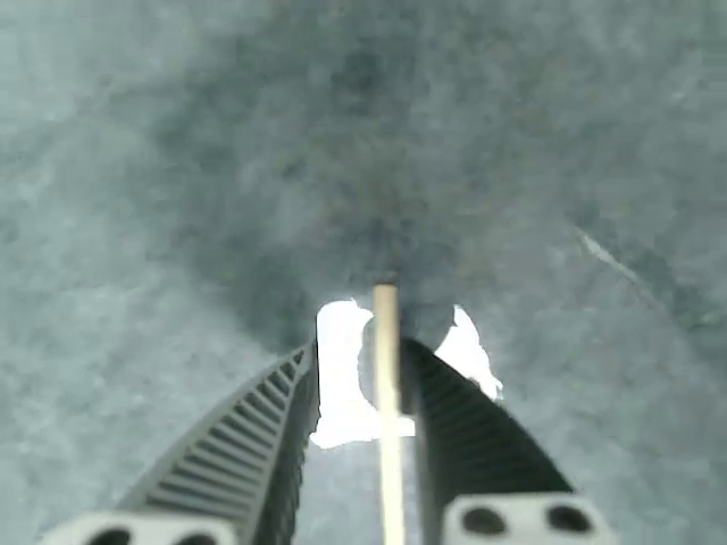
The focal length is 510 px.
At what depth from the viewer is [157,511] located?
0.078 metres

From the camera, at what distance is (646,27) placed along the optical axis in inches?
3.55

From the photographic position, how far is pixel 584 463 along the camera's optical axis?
0.127 m

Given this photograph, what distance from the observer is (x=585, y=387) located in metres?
0.118

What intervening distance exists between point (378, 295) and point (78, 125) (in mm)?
67

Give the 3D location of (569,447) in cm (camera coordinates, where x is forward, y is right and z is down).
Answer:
(12.5, 5.1, 4.2)

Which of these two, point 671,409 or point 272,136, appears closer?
point 272,136

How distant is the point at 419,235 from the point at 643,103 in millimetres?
47

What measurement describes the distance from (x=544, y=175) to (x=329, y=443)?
7.9 centimetres

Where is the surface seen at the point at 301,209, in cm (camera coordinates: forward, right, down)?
(10.2, -1.2, -1.3)

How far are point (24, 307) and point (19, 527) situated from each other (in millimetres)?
70

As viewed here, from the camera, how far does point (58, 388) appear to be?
120 millimetres

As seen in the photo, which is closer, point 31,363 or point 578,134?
point 578,134

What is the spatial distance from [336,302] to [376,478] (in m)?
0.050

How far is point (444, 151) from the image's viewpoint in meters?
0.098

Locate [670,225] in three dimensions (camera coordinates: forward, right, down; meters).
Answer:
(0.103, 0.062, -0.010)

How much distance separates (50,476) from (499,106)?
0.137m

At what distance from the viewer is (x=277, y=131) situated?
97mm

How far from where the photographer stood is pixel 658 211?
0.102 meters

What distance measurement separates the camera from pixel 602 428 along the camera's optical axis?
12.3cm
